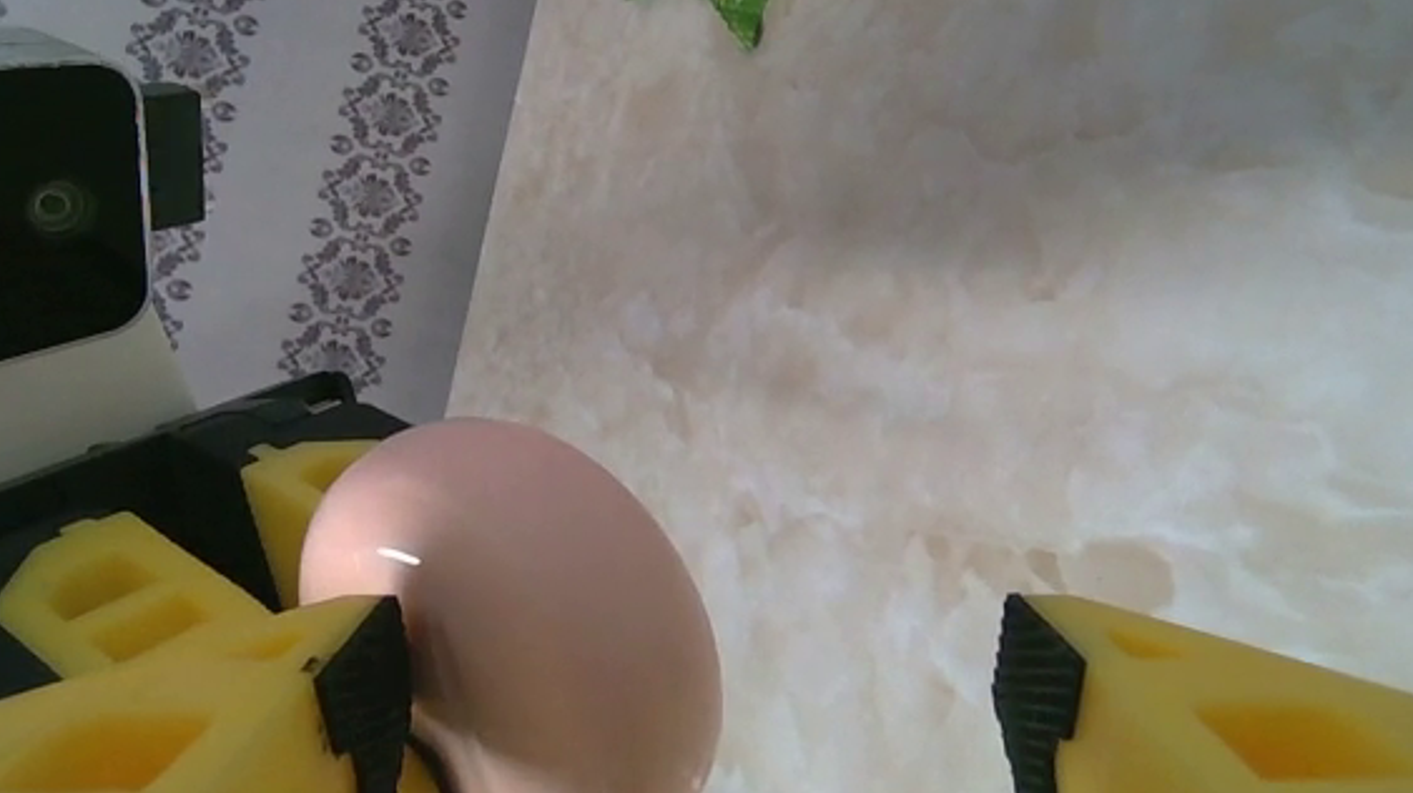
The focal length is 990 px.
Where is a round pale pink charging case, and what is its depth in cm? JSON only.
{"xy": [565, 661], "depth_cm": 8.7}
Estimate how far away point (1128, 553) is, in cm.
22.6
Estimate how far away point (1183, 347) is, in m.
0.226
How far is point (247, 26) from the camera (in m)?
0.653
